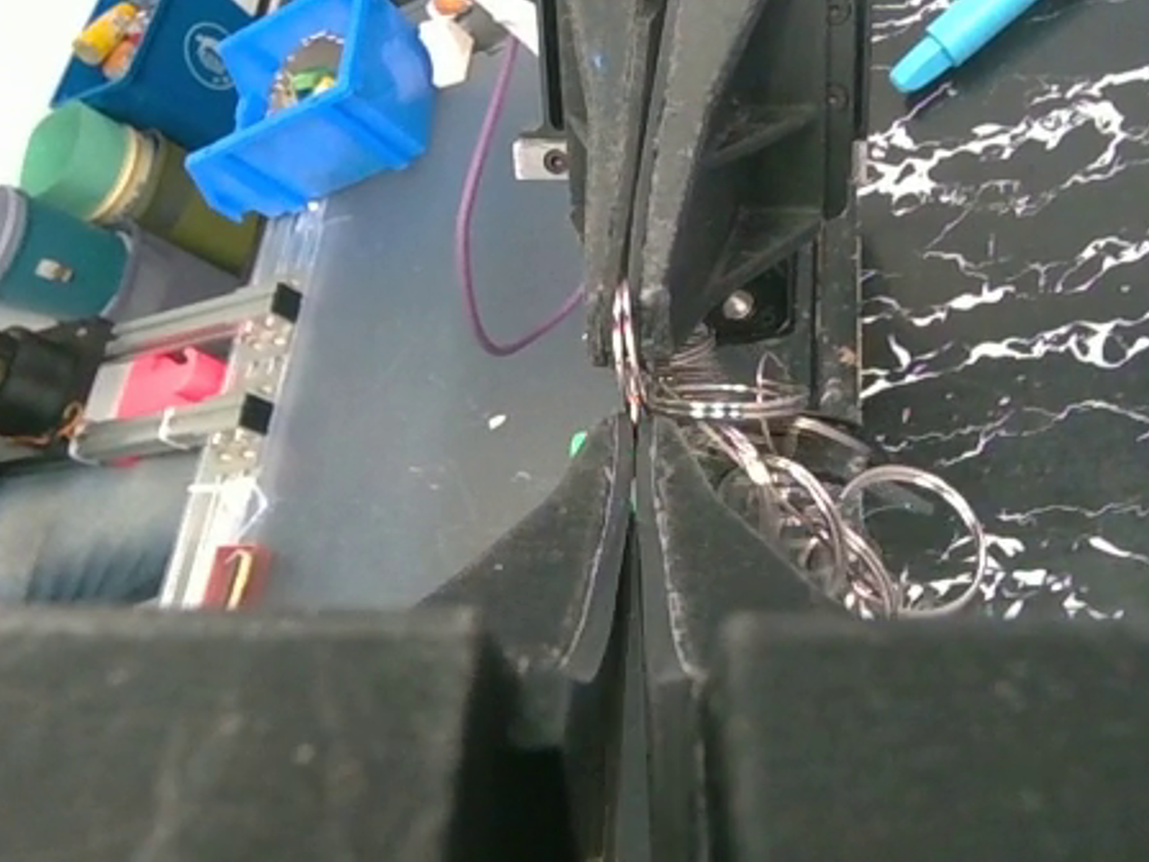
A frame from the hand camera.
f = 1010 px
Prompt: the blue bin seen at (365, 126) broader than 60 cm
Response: no

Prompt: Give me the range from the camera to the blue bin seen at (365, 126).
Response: 87.9 cm

